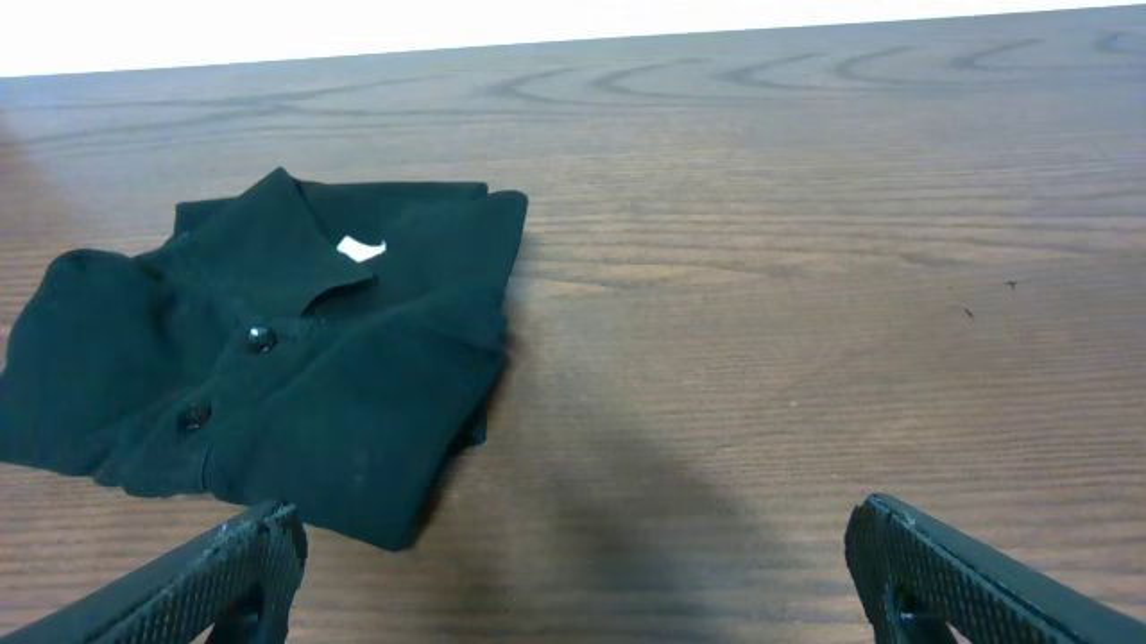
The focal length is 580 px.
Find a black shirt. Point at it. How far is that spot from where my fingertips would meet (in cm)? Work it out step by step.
Where the fingertips would meet: at (569, 529), depth ≈ 9.5 cm
Black shirt: at (269, 374), depth ≈ 22.4 cm
Forward = object depth - fingertip depth = 22.4 - 9.5 = 12.9 cm
Right of the fingertips ≈ -11.7 cm
Down from the fingertips ≈ -1.4 cm
Total distance = sqrt(forward^2 + right^2 + down^2) = sqrt(12.9^2 + (-11.7)^2 + (-1.4)^2) = 17.5 cm
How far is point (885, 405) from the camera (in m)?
0.262
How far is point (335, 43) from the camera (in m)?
0.561
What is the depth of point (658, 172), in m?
0.396
